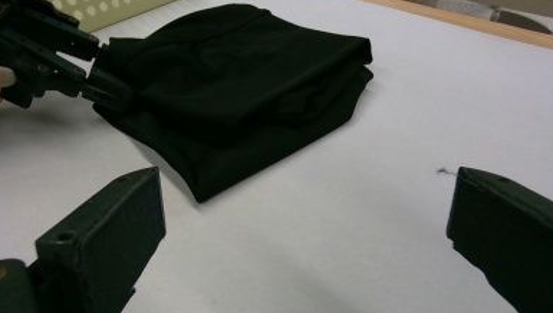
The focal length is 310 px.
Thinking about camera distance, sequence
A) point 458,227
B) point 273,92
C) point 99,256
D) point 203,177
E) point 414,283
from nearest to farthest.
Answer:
point 99,256, point 458,227, point 414,283, point 203,177, point 273,92

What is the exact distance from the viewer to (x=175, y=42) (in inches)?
10.36

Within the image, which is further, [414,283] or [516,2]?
[516,2]

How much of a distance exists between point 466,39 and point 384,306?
31.5 centimetres

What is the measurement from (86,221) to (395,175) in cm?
18.1

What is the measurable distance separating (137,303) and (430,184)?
0.586ft

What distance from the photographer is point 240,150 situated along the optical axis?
8.06 inches

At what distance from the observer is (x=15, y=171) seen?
0.207m

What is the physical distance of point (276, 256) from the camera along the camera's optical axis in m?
0.164

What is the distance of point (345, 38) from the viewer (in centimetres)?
25.9

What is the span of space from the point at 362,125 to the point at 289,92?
6.3cm

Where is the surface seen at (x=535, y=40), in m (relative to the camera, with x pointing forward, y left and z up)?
(0.372, -0.310, 0.139)

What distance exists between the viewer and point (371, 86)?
0.894 ft

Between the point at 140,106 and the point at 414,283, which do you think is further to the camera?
the point at 140,106

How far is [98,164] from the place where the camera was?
211 mm

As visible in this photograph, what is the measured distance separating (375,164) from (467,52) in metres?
0.201

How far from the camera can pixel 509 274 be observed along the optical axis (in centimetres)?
7.4

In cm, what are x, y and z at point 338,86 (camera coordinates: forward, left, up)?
(24.1, -4.8, 5.4)

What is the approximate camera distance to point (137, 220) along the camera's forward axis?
0.073 meters

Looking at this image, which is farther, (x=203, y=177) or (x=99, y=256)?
(x=203, y=177)

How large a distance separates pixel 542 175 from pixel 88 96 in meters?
0.314

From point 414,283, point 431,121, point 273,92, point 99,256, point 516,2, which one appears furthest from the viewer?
point 516,2

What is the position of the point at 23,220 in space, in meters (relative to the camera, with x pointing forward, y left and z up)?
(0.180, 0.147, -0.037)
